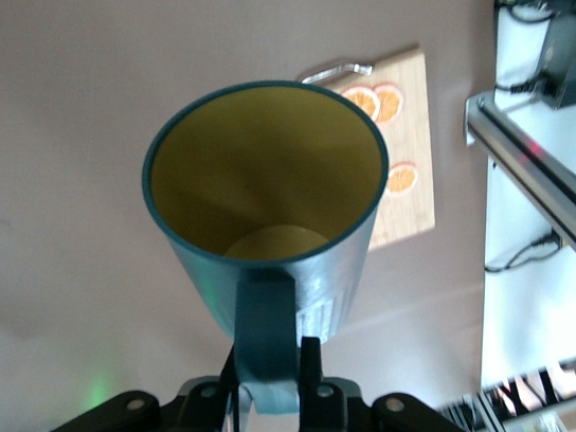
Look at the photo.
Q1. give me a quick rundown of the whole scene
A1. A mug with a dark teal rim and handle and a yellowish inside fills the middle of the view, with black gripper parts at the bottom edge. Behind it, a light wooden board with orange-slice designs or slices sits on a plain greyish-brown surface. On the right there's a metal rail, some black cables and a bright white area.

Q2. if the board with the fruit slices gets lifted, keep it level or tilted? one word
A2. Level

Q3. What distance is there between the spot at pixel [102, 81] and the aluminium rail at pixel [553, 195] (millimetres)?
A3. 514 mm

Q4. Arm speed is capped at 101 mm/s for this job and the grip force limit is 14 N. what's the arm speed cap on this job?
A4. The arm speed is capped at 101 mm/s.

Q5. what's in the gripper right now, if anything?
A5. a mug, by its handle

